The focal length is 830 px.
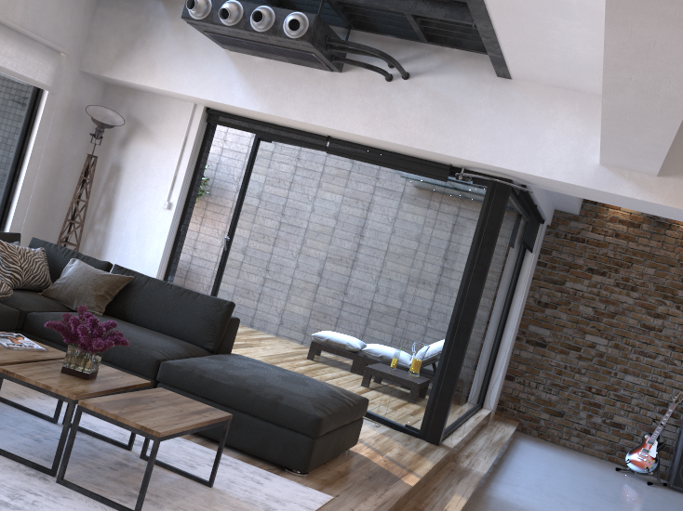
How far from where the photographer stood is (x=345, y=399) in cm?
498

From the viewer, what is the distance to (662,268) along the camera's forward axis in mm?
8695

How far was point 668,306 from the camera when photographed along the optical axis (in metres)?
8.66

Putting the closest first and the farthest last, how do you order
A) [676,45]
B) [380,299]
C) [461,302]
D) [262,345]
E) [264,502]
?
[676,45]
[264,502]
[461,302]
[380,299]
[262,345]

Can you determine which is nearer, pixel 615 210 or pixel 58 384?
pixel 58 384

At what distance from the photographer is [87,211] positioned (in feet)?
23.2

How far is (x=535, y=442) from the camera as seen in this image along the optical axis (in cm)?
866

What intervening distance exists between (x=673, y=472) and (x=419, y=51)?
5032 millimetres

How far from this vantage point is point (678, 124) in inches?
153

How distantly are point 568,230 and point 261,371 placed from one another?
5.03m

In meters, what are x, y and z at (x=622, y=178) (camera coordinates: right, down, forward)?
(1.84, -0.50, 5.43)

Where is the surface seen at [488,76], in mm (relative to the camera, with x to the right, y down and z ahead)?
(1020, -1248, 5731)

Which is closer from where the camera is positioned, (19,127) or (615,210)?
(19,127)

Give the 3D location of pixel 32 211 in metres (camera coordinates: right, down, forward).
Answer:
(-2.52, -0.36, 6.66)

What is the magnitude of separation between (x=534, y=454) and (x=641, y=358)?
66.3 inches

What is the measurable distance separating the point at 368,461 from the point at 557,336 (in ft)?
14.4

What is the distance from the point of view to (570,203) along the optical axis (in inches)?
322

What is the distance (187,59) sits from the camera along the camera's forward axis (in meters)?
6.43

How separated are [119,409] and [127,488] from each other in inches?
15.2

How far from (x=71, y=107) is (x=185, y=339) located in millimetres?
2552

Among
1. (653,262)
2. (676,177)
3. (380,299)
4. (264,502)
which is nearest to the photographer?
(264,502)

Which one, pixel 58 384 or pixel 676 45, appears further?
pixel 58 384

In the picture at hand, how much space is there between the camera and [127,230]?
6936 millimetres
